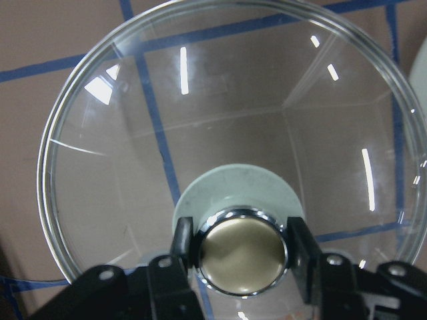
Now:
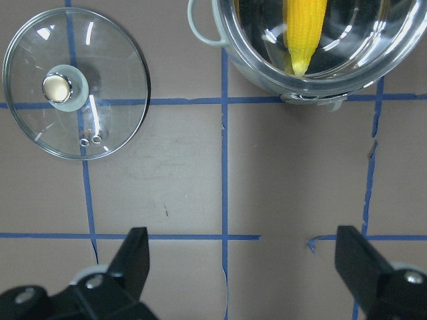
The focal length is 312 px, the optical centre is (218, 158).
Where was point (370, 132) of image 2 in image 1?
out of view
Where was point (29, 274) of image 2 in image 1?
out of view
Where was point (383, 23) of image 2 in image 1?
out of view
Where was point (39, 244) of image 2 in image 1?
out of view
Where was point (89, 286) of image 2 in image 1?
on the gripper
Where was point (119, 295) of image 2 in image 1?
on the gripper
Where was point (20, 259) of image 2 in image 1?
out of view
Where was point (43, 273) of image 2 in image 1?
out of view
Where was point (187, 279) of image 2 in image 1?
out of view
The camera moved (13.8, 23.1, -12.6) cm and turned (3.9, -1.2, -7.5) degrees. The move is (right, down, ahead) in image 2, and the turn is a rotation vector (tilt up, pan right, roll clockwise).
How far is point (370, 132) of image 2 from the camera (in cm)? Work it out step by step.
In image 1: out of view, so can't triangulate
Estimated depth ≈ 49.5 cm
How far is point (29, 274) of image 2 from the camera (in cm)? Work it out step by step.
In image 1: out of view, so can't triangulate
Estimated depth ≈ 58.8 cm
